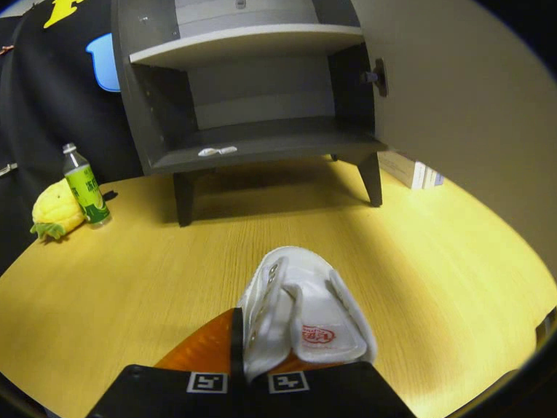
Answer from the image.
Can you tell how far the yellow plush toy is from the camera, in metres?

0.322 m

How much distance separates the camera from the spot at pixel <420, 174>, in metres?

0.399 m

Please report the distance between the lens and the green-labelled bottle. Give it in metres.

0.335 m

Point to the pale shelf, then give the depth in metres.

<244, 41>, 0.252 m

